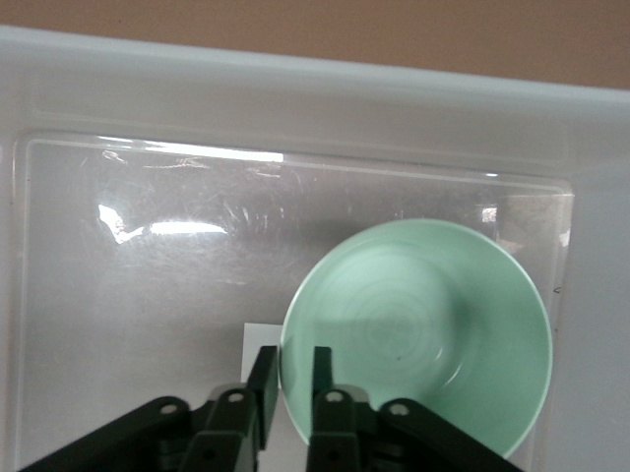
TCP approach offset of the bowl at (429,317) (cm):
4.9
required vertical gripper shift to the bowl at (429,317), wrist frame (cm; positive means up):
1.5
